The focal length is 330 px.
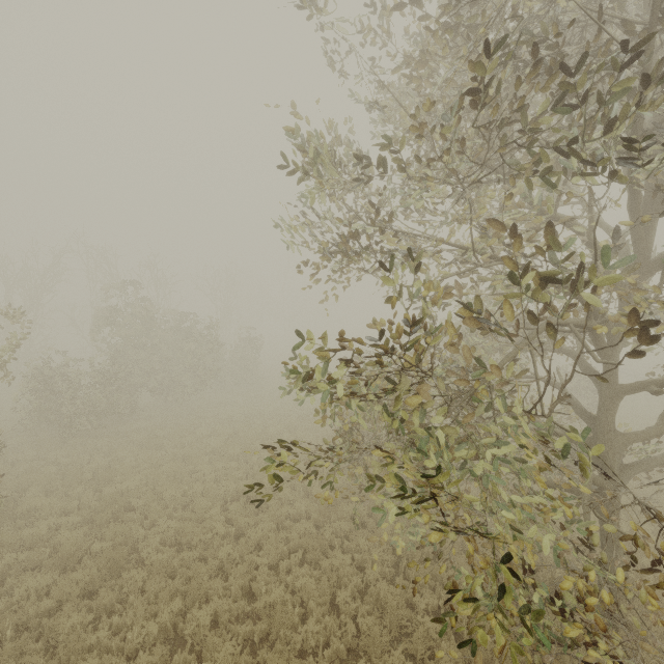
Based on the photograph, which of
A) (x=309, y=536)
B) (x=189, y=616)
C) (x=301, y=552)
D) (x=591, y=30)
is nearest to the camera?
(x=591, y=30)

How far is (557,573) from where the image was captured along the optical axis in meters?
8.19

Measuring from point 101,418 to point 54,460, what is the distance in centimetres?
324

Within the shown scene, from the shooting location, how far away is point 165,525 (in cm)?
980

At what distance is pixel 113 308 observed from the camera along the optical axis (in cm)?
1738

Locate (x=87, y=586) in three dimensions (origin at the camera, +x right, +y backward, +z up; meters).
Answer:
(-5.82, -7.91, -6.07)

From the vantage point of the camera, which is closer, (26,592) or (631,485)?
(26,592)

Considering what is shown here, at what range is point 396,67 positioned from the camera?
19.4ft

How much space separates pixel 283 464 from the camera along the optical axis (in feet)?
13.9

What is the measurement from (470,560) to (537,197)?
14.3 feet

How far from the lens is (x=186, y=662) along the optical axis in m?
6.33

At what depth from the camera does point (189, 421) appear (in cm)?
1831

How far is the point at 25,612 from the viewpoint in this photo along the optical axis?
7.10 metres

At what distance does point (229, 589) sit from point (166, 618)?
60.6 inches

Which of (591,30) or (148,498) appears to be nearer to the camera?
(591,30)

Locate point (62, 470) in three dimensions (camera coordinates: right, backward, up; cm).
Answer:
(-1091, -1345, -561)

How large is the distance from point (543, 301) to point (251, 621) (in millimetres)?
8351

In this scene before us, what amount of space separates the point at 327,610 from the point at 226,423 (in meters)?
12.5

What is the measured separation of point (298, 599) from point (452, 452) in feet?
19.9

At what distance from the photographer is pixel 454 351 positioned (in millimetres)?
3920

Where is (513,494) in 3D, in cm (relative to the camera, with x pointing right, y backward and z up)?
(238, -436, -213)

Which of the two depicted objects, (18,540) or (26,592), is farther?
(18,540)

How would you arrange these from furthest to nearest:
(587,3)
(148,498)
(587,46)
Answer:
(148,498) > (587,3) > (587,46)
